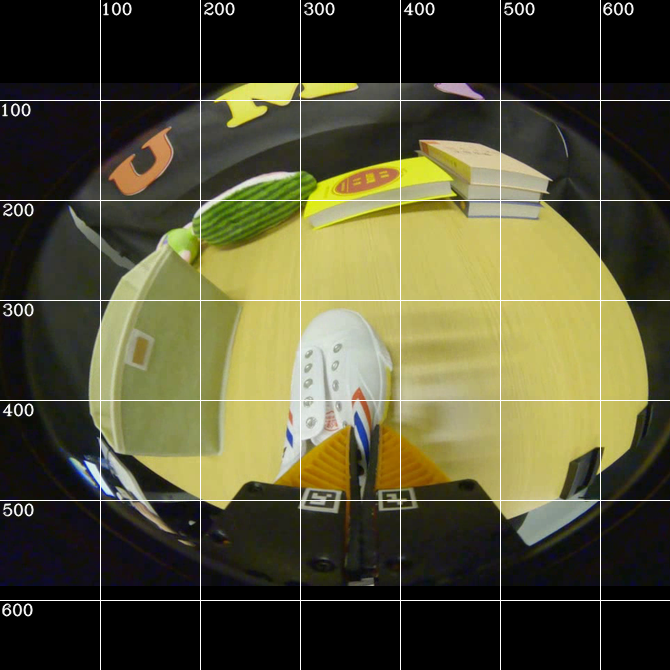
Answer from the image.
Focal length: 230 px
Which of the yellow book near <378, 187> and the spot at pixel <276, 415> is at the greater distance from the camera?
the yellow book near <378, 187>
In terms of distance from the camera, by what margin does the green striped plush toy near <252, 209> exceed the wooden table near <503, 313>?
~14.2 centimeters
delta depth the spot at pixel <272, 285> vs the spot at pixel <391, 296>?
~7.7 centimeters
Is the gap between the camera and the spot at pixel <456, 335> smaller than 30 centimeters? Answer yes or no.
yes
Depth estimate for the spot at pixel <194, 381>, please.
~23.2 centimeters
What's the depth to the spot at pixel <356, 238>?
~33.7 centimeters
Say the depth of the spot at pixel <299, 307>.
~29.8 centimeters
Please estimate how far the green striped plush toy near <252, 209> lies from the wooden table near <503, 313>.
~46.0 centimeters
